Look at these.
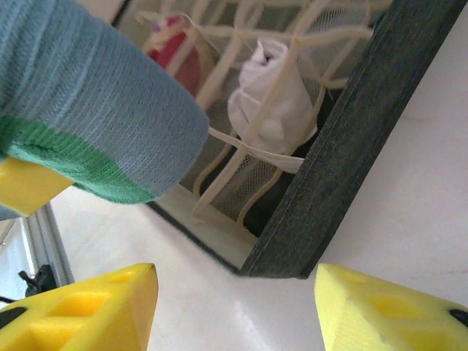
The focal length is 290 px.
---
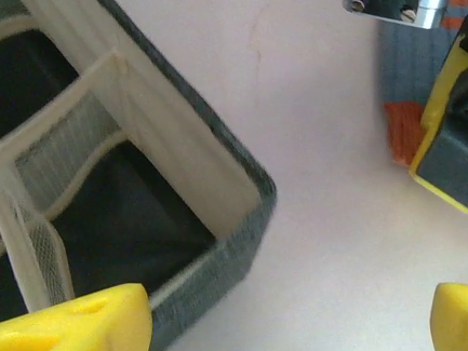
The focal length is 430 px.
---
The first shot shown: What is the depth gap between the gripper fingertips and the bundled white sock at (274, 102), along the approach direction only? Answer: approx. 5.8 in
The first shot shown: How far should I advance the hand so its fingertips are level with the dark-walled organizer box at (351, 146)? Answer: approx. 4.0 in
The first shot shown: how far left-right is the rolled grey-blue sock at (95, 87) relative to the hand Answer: left 1.6 in
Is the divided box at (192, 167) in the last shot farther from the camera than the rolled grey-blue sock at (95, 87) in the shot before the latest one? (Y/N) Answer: Y
